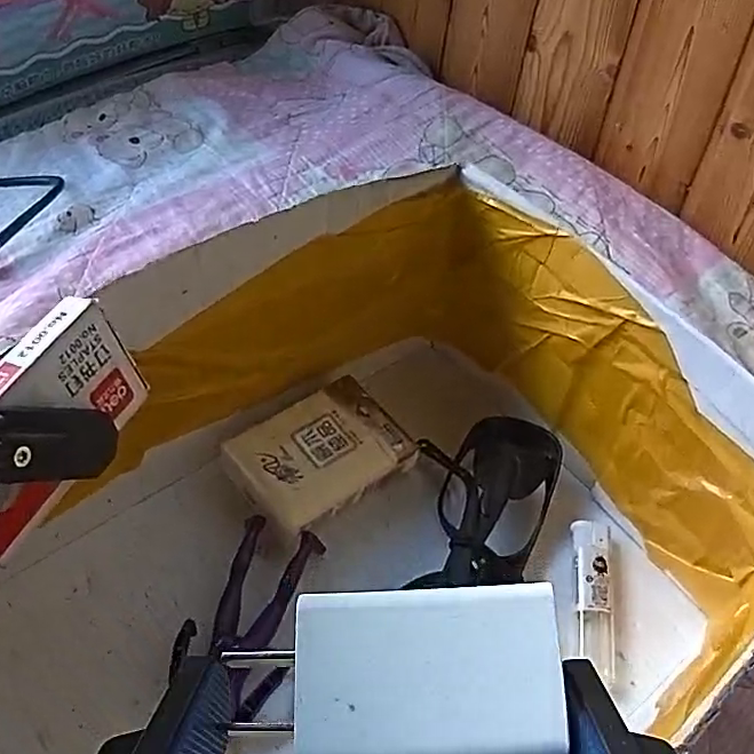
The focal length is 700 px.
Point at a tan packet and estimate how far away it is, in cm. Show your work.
Location: (319, 459)
Edge pixels: (246, 495), (385, 413)
Size in the image = √((385 - 246)² + (495 - 413)²) = 161 px
True size ≈ 7.0 cm
Distance = focal length × true size / size in the image = 700 × 7.0 / 161 = 30.4 cm
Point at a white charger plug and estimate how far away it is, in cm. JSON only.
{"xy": [428, 688], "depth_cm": 10.4}
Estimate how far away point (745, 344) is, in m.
0.447
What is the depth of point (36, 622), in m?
0.249
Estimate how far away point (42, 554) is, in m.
0.265
